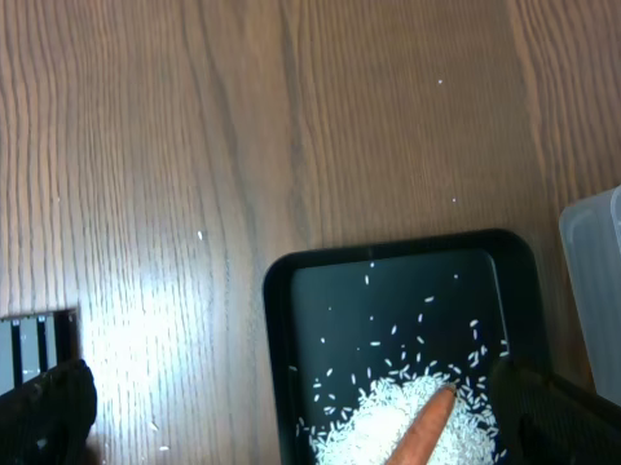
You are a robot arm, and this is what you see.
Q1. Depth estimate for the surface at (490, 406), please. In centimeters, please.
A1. 31.8

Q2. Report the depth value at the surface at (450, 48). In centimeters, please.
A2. 35.1

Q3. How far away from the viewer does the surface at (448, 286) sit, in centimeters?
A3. 32.7

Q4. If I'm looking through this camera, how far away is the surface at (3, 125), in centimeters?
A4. 33.8

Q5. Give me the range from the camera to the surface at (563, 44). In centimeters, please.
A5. 35.4

